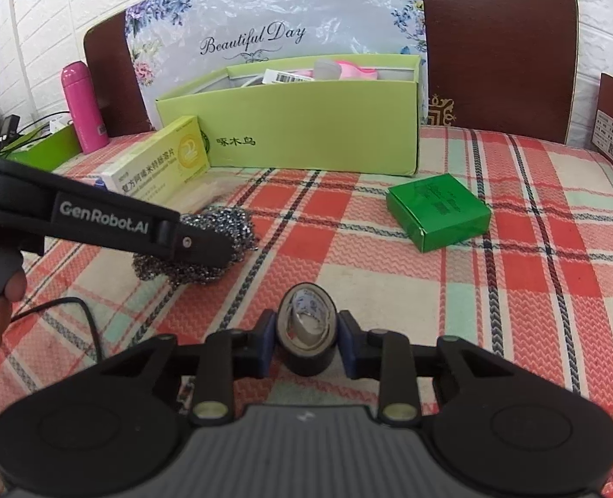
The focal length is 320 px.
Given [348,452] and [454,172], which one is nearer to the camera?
[348,452]

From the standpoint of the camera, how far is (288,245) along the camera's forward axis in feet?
0.762

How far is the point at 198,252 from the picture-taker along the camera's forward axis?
146 millimetres

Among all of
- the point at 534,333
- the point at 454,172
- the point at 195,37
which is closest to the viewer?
the point at 534,333

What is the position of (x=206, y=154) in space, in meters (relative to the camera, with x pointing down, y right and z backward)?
(-0.105, -0.112, -0.339)

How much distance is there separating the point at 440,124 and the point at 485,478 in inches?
17.07

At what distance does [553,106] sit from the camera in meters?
0.302

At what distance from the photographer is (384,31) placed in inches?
12.95

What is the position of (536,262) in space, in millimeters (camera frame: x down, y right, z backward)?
(11, 163, -186)

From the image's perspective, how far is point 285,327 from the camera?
128 millimetres

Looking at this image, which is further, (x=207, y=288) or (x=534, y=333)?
(x=207, y=288)

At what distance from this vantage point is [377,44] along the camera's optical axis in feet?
1.127

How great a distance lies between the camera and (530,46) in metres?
0.269

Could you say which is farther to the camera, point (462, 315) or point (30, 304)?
point (30, 304)

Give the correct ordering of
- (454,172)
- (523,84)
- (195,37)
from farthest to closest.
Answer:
(195,37)
(523,84)
(454,172)

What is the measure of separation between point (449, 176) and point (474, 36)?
223 millimetres

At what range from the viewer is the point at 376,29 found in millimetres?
330

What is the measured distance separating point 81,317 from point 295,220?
0.185 m

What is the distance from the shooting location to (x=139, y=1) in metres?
0.393

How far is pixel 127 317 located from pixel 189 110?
224mm

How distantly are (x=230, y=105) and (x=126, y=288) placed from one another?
0.194 m

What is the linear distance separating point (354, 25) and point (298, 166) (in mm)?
213

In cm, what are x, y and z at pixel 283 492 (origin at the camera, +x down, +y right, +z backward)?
(3.6, -0.3, -3.8)
